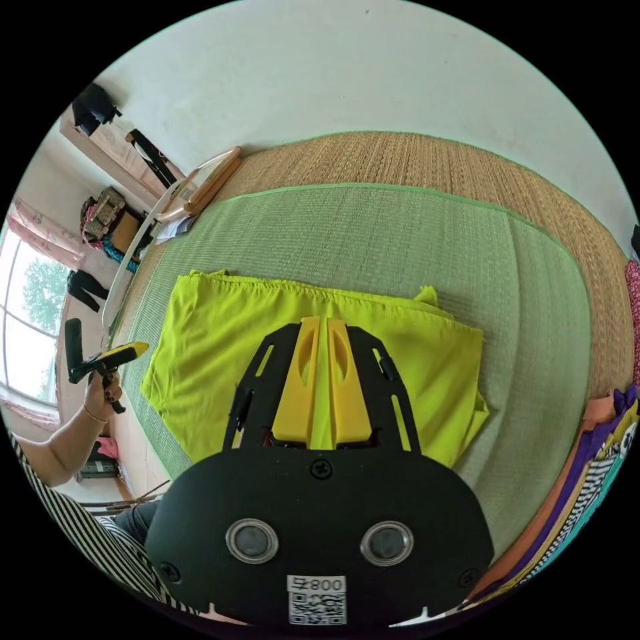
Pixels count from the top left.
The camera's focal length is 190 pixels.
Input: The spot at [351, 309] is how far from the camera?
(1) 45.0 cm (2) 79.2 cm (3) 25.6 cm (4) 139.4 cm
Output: (3) 25.6 cm
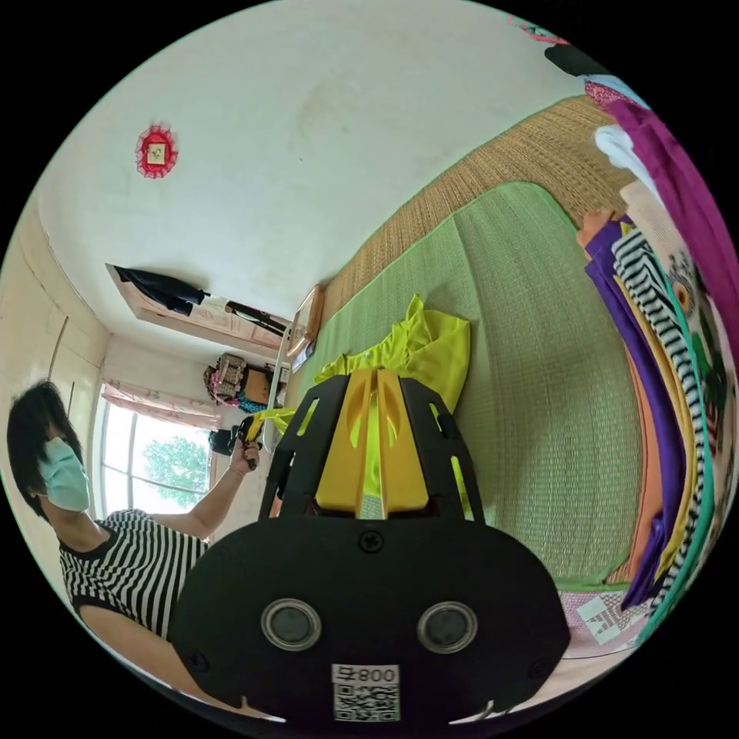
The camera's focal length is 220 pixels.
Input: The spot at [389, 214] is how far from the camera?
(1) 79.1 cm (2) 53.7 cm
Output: (1) 79.1 cm
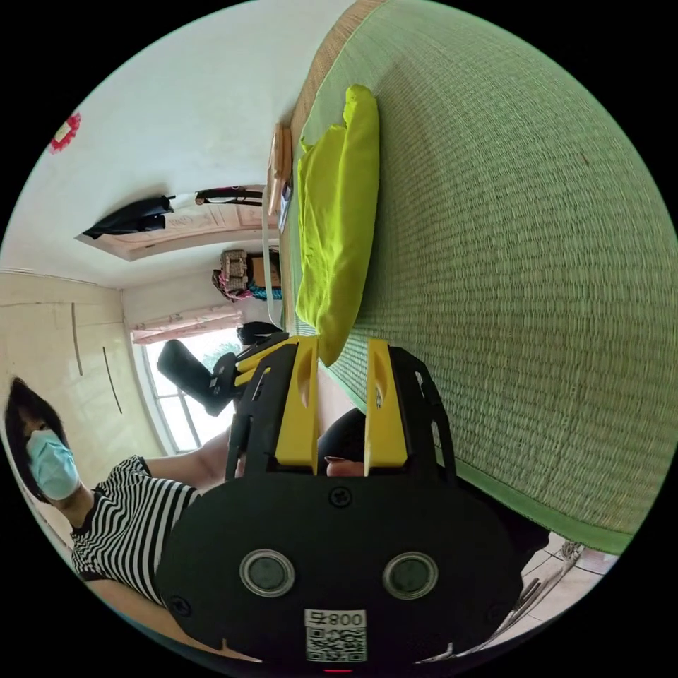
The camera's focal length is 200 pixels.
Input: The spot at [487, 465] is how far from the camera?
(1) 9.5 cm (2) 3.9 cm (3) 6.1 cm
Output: (1) 9.5 cm
